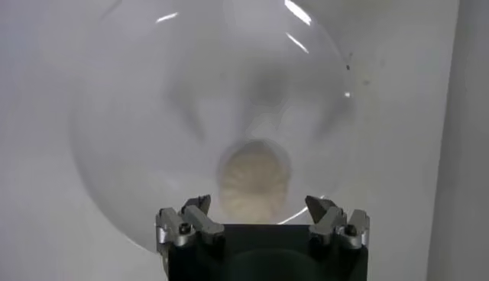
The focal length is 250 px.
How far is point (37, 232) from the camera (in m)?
0.276
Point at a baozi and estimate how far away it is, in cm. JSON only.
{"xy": [254, 182], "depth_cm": 30.2}
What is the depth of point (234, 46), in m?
0.288
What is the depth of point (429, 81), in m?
0.333
